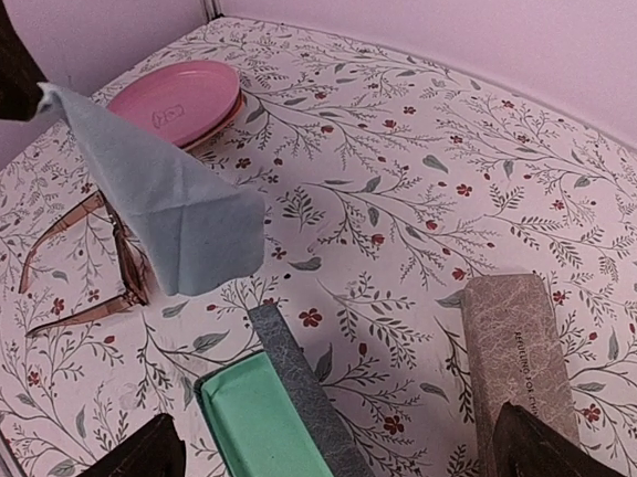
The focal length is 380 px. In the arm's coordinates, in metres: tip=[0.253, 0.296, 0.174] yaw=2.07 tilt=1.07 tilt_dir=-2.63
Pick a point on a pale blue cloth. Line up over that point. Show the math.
Pale blue cloth: pixel (159, 204)
Going straight down, the gripper lands at: (346, 455)
Gap right in the image ≈ -0.079 m
Gap up in the image ≈ 0.097 m
Image right, in the arm's axes = (cos(yaw), sin(yaw)) = (cos(2.07), sin(2.07)) = (-0.479, 0.878)
Image up, in the arm's axes = (-sin(yaw), cos(yaw)) = (-0.878, -0.479)
Move = gap right × image right + gap up × image up = -0.079 × (-0.479, 0.878) + 0.097 × (-0.878, -0.479) = (-0.047, -0.116) m
New position = tip + move = (0.253, 0.296) + (-0.047, -0.116) = (0.206, 0.180) m
Distance to move = √((-0.047)² + (-0.116)²) = 0.125 m
Lined up to begin with (within 0.02 m)? 0.125 ≥ 0.02, so no
